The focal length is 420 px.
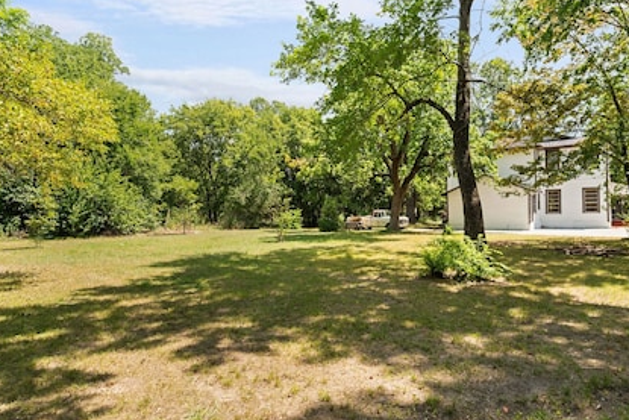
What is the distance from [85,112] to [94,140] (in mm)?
1201

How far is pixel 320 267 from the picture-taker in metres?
11.3

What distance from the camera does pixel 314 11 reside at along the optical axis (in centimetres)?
1176

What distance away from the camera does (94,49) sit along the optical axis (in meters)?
40.3

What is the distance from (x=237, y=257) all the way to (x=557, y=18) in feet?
38.8

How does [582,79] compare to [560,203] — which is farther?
[560,203]

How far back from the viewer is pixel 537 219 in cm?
2539

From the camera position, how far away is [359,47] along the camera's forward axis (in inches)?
397

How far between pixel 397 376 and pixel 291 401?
3.52 feet

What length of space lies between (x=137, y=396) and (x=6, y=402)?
1.10 metres

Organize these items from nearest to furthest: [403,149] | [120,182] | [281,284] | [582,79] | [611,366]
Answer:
[611,366]
[281,284]
[582,79]
[403,149]
[120,182]

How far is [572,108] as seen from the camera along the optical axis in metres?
14.0

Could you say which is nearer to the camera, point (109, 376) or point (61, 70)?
point (109, 376)

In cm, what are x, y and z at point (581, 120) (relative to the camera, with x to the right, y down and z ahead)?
(962, -322, 1412)

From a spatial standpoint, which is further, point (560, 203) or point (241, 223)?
point (241, 223)

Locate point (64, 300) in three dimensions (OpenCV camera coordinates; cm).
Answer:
(-440, 164, 822)

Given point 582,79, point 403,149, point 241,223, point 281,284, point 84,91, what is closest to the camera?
point 281,284

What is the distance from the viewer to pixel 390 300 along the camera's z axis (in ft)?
23.7

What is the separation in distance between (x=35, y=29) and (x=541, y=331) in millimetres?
42120

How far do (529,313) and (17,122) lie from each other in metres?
10.5

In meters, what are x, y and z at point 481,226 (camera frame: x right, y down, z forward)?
(4.00, 0.40, 9.62)

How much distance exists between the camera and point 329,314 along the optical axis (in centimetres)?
656

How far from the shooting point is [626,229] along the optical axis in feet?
73.3
